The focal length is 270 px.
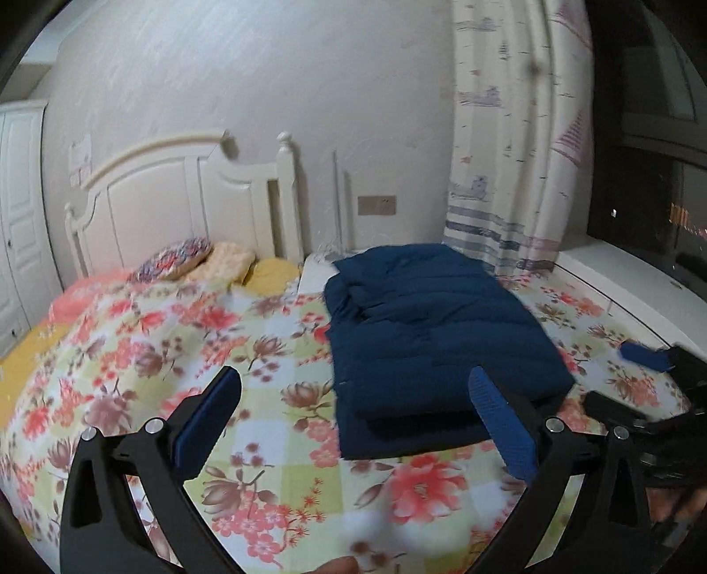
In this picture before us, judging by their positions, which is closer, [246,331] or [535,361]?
[535,361]

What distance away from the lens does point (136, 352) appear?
30.1cm

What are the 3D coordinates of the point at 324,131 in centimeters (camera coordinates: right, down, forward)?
(-13.1, -68.2, 101.6)

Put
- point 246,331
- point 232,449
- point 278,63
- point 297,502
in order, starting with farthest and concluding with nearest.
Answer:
point 278,63 > point 246,331 > point 232,449 > point 297,502

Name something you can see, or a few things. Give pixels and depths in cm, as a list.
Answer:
- headboard (186, 194): 101.3 cm

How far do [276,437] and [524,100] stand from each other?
3.142 ft

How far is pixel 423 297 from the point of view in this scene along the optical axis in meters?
0.276

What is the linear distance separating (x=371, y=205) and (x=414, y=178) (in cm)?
23.5

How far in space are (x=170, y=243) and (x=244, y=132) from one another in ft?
2.082

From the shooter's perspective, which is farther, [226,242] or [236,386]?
[226,242]

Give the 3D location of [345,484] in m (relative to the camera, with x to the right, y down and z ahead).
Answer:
(-0.009, 0.174, 0.201)

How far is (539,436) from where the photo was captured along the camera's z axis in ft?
0.192

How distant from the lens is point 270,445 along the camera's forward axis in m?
0.238

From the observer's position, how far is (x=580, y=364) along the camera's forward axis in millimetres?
297

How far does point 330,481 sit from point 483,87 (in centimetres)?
117.1

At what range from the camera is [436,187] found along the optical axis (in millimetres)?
1160

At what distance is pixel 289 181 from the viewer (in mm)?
1036

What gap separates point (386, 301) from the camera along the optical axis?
0.278 metres
